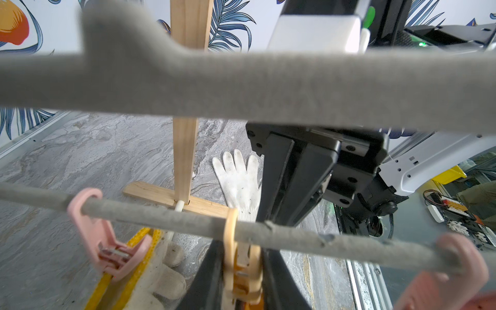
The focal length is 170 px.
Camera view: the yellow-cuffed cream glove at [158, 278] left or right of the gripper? Pretty sure it's left.
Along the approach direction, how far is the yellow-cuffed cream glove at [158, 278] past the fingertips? Still 0.096 m.
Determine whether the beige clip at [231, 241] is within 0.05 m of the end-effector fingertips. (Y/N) Y.
